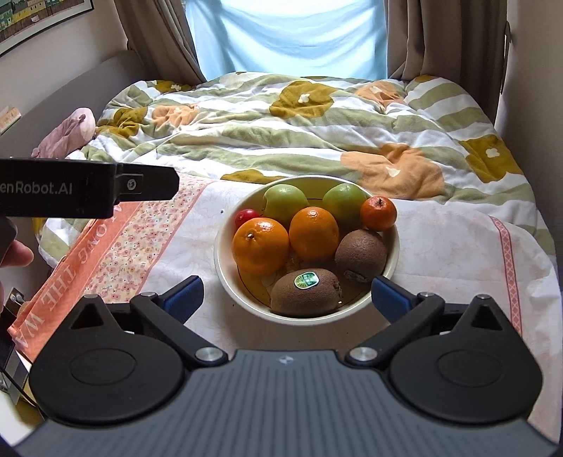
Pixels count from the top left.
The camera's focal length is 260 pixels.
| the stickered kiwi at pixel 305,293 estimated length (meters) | 0.067 |
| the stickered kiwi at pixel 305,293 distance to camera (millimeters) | 223 |
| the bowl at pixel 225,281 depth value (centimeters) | 25.1 |
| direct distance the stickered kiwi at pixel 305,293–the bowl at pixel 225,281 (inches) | 3.2 |
